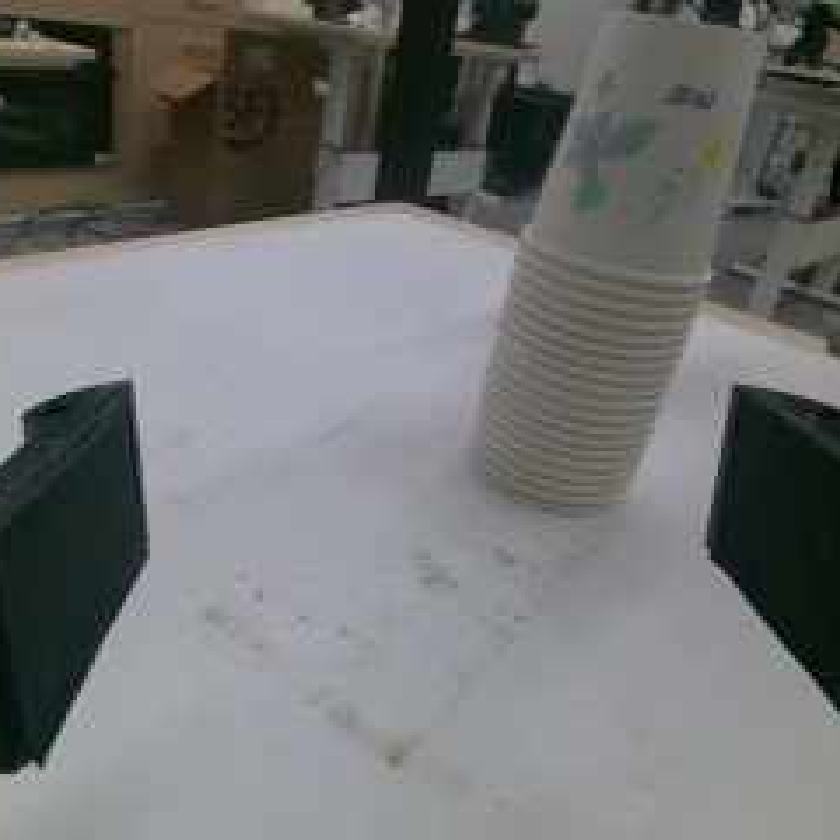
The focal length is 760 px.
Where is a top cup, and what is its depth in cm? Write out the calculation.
Location: (631, 201)
Opposite edges: (569, 120), (732, 162)
Apparent size = √((732 - 569)² + (162 - 120)²) = 168 px
True size ≈ 5.6 cm
Depth = focal length · true size / apparent size = 760 · 5.6 / 168 = 25.3 cm
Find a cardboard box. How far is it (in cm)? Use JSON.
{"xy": [243, 110], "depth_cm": 247.9}
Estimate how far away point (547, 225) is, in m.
0.275
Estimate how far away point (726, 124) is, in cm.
24.6
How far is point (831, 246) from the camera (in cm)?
267.9
